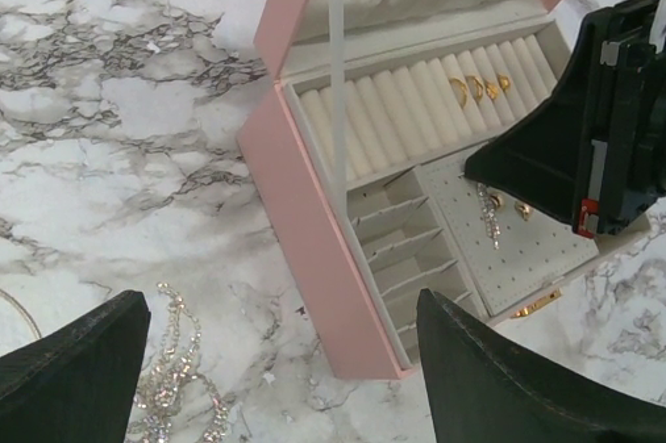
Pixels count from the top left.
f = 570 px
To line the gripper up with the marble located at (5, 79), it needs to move 16.6 centimetres to the left.
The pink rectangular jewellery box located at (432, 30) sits 35.6 centimetres from the camera.
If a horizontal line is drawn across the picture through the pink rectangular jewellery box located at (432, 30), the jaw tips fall below it.
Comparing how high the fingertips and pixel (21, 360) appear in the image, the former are higher.
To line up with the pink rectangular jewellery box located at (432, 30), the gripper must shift right.
